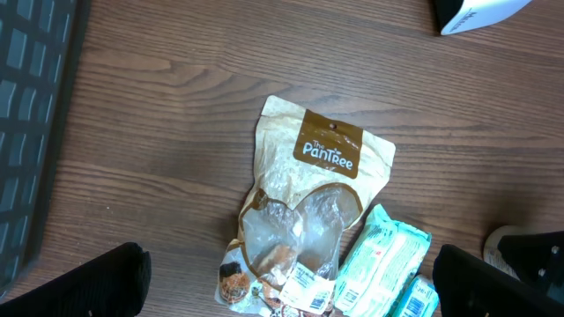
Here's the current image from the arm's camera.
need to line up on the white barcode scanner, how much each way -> 18.3 cm to the right, then 7.8 cm up
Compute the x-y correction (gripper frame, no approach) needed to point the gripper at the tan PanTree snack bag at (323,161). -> 4.0 cm to the right, then 5.6 cm down
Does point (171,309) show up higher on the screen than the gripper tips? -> no
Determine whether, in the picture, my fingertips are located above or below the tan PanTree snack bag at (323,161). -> below
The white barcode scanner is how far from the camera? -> roughly 28.8 cm
